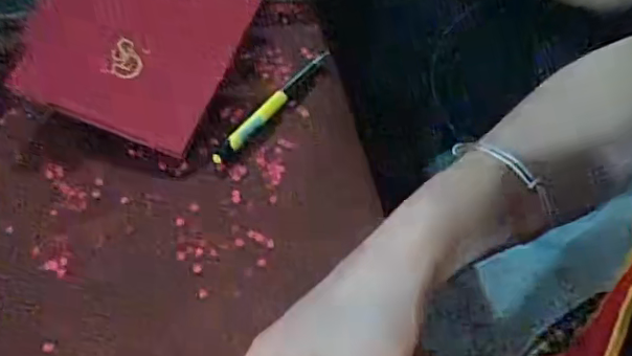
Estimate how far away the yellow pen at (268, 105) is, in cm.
44.3
